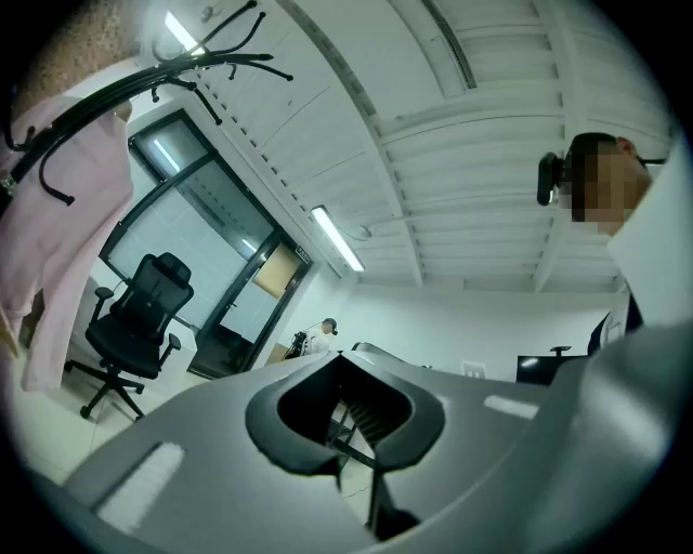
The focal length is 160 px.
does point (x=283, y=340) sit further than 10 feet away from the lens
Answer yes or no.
No
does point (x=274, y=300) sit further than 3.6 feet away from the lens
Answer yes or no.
Yes
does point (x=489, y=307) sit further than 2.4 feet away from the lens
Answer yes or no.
Yes
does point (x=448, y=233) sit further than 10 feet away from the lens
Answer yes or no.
No
